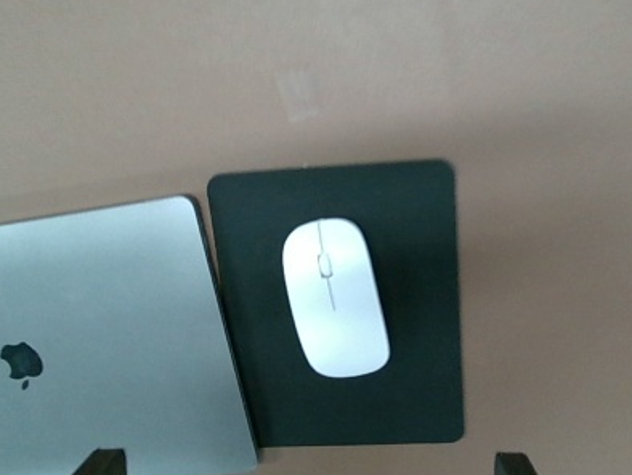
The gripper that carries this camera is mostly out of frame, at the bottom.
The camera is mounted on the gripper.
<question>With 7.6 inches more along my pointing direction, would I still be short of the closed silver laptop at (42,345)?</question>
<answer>Yep</answer>
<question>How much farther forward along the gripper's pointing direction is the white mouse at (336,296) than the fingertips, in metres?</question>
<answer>About 0.245 metres</answer>
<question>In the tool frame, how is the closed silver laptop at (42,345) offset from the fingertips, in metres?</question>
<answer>Left: 0.209 metres, then down: 0.043 metres, then forward: 0.271 metres</answer>
